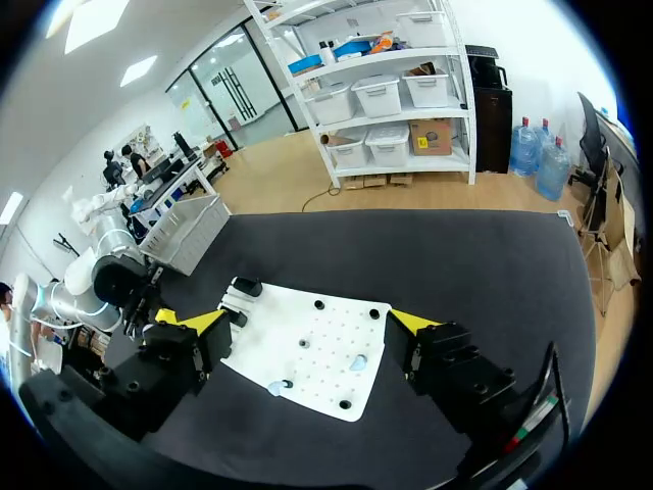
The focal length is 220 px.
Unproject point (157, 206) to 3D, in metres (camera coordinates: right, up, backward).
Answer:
(-1.319, 0.267, -1.463)

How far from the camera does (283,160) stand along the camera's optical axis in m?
2.723

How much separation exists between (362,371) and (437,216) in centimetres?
26.9

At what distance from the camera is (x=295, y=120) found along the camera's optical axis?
3.314m

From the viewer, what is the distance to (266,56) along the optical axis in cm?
241.6

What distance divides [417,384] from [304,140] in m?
3.290

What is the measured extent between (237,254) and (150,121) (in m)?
4.927

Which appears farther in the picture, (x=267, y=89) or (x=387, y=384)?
(x=267, y=89)

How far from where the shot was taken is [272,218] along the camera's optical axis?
0.506 metres

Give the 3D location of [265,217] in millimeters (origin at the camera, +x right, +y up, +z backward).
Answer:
(-118, 50, -521)

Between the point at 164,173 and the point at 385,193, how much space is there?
205.8cm

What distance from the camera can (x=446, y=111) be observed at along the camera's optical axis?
3.224ft

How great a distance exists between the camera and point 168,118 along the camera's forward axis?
3.470m

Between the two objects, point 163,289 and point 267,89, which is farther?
point 267,89

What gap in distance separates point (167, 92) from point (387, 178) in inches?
200.76

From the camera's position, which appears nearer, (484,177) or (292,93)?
(484,177)

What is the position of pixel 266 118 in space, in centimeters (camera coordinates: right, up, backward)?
(-85.5, 216.6, -342.9)

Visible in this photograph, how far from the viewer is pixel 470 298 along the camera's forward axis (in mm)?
217

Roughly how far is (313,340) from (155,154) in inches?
191.49

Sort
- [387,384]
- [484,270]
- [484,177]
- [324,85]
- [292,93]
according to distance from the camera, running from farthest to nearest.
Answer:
[292,93], [324,85], [484,177], [484,270], [387,384]

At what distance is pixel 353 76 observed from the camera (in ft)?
4.464

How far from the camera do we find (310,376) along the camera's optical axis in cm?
23.2

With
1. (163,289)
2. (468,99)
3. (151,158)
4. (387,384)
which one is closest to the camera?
(387,384)
